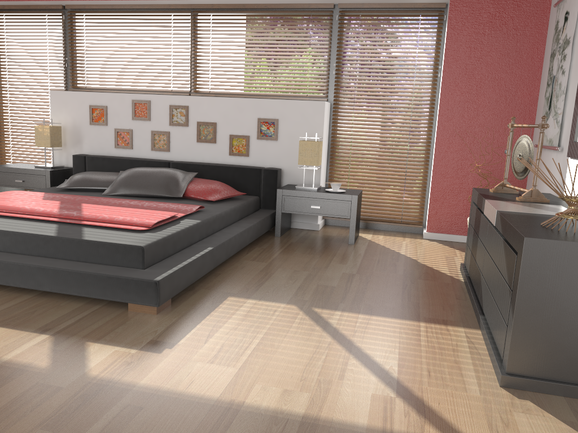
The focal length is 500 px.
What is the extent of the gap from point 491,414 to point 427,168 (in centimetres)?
319

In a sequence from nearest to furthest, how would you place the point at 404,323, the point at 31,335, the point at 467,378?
the point at 467,378 < the point at 31,335 < the point at 404,323

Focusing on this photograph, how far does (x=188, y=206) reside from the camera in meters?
3.65

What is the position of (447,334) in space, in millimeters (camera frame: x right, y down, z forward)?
(782, 581, 2473)

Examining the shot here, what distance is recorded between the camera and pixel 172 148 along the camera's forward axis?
4.98 metres

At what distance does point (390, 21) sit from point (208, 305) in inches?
130

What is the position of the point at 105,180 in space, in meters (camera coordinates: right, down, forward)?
(-1.62, -0.32, 4.43)

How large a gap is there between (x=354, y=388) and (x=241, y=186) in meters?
3.00

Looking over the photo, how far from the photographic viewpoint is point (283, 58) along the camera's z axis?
484 cm

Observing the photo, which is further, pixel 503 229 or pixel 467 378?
pixel 503 229

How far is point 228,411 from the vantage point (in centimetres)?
172

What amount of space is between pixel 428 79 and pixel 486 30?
621mm

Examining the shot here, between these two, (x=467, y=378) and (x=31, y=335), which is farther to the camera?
(x=31, y=335)

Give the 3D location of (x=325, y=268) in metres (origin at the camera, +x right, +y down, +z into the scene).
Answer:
(0.26, 0.36, 3.51)

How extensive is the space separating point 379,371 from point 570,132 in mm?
2191

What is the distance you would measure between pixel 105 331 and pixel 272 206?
2516mm

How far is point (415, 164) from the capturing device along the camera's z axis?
4718 mm

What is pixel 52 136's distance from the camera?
498cm

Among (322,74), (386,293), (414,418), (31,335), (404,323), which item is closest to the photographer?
(414,418)

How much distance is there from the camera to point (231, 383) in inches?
75.0

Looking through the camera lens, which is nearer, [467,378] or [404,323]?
[467,378]

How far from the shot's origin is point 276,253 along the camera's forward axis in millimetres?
3824

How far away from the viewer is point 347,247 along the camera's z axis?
415 centimetres
